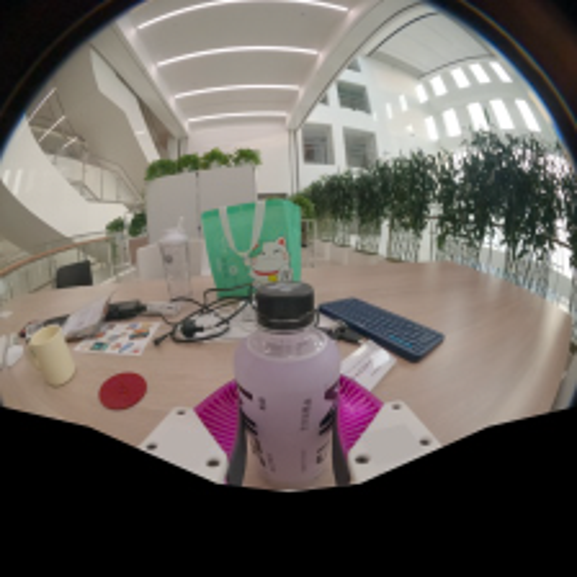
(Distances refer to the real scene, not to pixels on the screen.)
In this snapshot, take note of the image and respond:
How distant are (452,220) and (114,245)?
4.571m

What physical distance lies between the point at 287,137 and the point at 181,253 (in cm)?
762.3

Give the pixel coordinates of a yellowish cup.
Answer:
[55,359]

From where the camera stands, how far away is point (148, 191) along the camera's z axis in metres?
2.376

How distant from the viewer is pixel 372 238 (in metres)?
3.407

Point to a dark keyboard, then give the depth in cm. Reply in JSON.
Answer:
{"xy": [382, 325], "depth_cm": 40.6}

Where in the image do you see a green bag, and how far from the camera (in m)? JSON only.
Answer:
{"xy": [253, 243], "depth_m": 0.573}

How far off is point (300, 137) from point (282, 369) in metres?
7.692

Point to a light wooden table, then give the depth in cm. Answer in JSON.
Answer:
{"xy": [439, 315], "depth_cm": 45.3}

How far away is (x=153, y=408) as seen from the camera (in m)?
0.213

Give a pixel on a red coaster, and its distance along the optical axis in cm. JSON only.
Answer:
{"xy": [122, 390], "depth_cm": 23.0}

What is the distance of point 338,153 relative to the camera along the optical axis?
5644 millimetres

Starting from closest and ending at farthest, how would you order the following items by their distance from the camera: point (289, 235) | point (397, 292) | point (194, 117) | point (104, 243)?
1. point (289, 235)
2. point (397, 292)
3. point (104, 243)
4. point (194, 117)

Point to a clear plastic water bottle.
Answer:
(287, 387)

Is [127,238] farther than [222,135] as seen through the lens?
No

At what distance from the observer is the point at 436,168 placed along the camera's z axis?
1.876 m

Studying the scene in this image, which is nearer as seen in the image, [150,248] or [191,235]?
[150,248]

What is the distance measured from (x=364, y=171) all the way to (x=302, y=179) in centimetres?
369.3

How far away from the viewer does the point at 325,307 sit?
0.510 metres

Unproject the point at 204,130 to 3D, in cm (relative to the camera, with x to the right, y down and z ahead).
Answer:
(-290.7, -536.6, 584.8)

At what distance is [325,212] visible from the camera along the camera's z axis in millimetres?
4357

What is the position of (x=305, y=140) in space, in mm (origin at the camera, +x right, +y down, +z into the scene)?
(481, -4619, 5978)

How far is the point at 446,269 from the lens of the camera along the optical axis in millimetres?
987
